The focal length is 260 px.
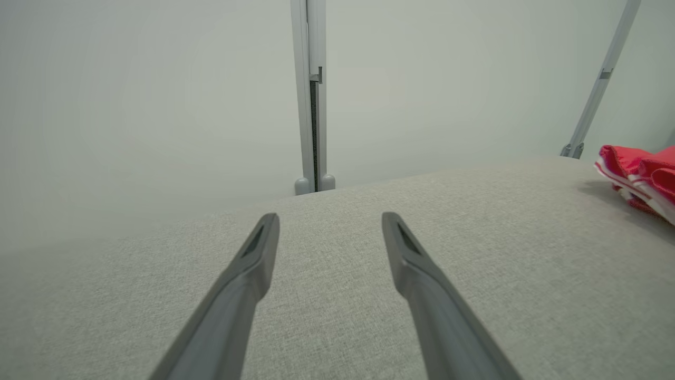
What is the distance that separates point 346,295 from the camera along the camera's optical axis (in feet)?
0.68

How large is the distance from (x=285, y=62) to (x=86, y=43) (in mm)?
355

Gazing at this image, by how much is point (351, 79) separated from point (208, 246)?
0.51 meters

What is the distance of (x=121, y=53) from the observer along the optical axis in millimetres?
449

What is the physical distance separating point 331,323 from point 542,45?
973 mm

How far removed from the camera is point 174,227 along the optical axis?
30.3 cm

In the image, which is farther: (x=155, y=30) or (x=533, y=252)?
(x=155, y=30)

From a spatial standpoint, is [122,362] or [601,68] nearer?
[122,362]

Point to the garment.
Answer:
[640, 176]

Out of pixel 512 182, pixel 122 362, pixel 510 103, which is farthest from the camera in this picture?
pixel 510 103

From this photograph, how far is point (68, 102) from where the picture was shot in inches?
17.88

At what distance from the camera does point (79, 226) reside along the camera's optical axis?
563 mm

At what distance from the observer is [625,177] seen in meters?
0.31

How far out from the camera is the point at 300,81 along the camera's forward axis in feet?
1.91

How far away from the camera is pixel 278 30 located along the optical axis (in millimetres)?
520

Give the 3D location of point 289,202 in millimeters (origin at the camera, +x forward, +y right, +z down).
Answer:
(351, -67, 2)

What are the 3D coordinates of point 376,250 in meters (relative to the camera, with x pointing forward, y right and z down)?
(0.253, 0.037, 0.048)

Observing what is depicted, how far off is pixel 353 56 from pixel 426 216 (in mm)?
456
